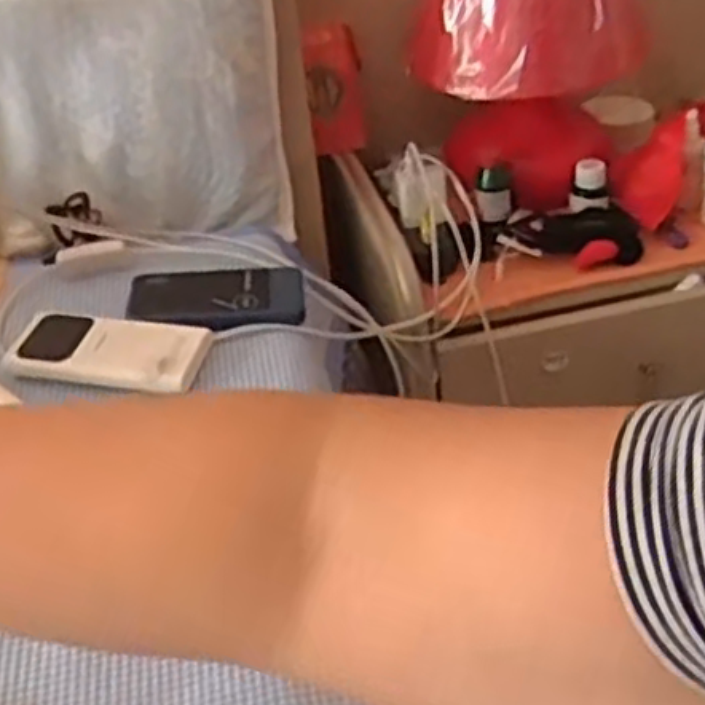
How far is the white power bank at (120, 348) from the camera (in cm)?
74.8
